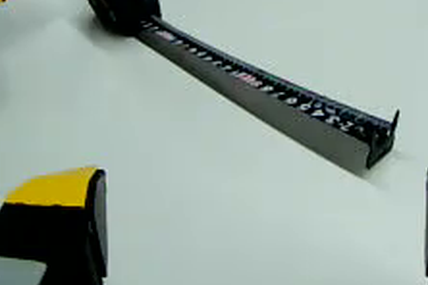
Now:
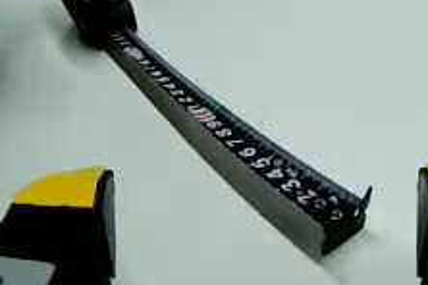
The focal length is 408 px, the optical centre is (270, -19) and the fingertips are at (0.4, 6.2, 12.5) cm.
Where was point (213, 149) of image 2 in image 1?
[258, 102]
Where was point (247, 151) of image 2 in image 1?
[290, 99]
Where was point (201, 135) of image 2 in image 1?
[245, 94]
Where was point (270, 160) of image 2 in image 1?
[311, 104]
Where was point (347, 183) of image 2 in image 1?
[377, 113]
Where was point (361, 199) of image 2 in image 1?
[390, 122]
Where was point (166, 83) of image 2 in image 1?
[204, 57]
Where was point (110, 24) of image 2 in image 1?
[140, 12]
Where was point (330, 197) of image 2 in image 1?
[366, 125]
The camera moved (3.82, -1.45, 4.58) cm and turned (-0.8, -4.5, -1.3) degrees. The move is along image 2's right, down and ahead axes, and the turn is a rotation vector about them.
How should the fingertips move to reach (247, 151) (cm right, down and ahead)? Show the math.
Match in image 1: (290, 99)
Lens distortion: large, but it has little effect on this depth
Without the rotation = (290, 99) rotated by (0.8, 4.5, 1.3) degrees = (320, 94)
Parallax in x = 320 - 247 = 73 px
Pixels from centre = 320 - 270 = 50 px
Depth = (focal length × move right - pixels from centre × move ahead) / parallax = (408 × 3.82 - 50 × 4.58) / 73 = (1558.56 - 229) / 73 = 1329.56 / 73 = 18.2 cm
Right of the camera ≈ -1.1 cm
Down from the camera ≈ 8.1 cm
From the fingertips = (right, down, depth) - fingertips = (-1.1, 8.1, 18.2) - (0.4, 6.2, 12.5) = (-1.5, 1.9, 5.7) cm
Between the fingers? no
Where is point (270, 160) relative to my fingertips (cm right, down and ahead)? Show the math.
Match in image 1: (311, 104)
Lens distortion: large, but it has little effect on this depth
Without the rotation = (311, 104) rotated by (0.8, 4.5, 1.3) degrees = (341, 100)
Parallax in x = 341 - 270 = 71 px
Pixels from centre = 341 - 270 = 71 px
Depth = (focal length × move right - pixels from centre × move ahead) / parallax = (408 × 3.82 - 71 × 4.58) / 71 = (1558.56 - 325.18) / 71 = 1233.38 / 71 = 17.4 cm
Right of the camera ≈ 0.0 cm
Down from the camera ≈ 8.3 cm
From the fingertips = (right, down, depth) - fingertips = (0.0, 8.3, 17.4) - (0.4, 6.2, 12.5) = (-0.4, 2.1, 4.9) cm
Between the fingers? no
